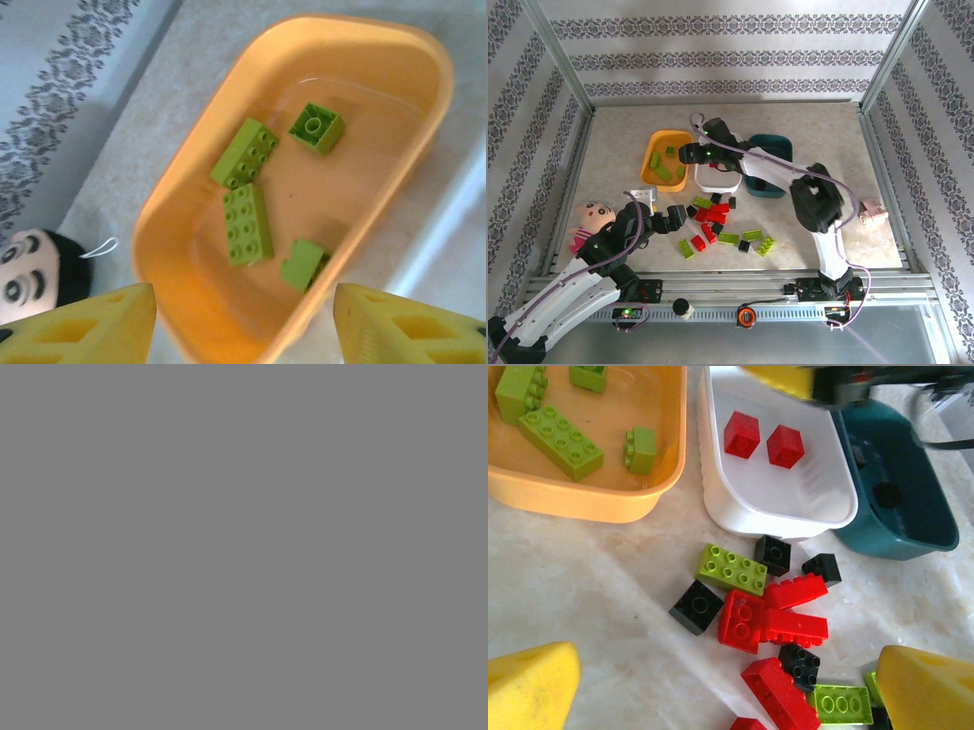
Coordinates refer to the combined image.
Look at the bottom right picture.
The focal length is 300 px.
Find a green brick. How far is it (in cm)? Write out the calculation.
Pixel: (732, 569)
Endpoints: (699, 559), (765, 586)
Size in pixels = √((765 - 699)² + (586 - 559)²) = 71 px
Actual size ≈ 6.5 cm
Depth = focal length × actual size / size in pixels = 300 × 6.5 / 71 = 27.5 cm
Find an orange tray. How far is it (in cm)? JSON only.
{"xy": [602, 506], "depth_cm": 22.2}
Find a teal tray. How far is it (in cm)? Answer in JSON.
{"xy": [913, 528], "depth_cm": 42.4}
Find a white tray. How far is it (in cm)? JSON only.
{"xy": [716, 495], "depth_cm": 27.2}
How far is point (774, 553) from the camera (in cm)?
30.0
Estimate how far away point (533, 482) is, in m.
0.185
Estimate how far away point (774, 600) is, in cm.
26.4
